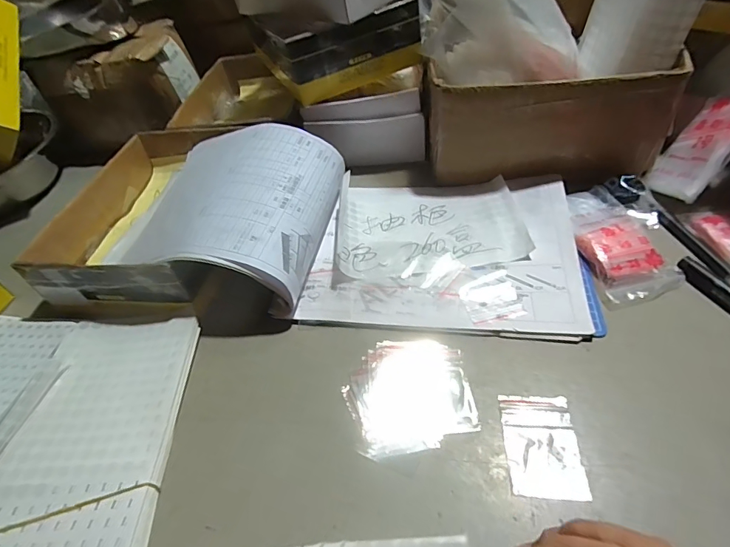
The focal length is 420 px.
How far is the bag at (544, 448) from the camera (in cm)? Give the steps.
Opposite edges: (535, 396), (552, 500)
Physical size: about 7.3 cm
Size in pixels = sqrt((552 - 535)^2 + (500 - 396)^2) = 105 px
Depth = focal length * physical size / size in pixels = 420 * 7.3 / 105 = 29.2 cm
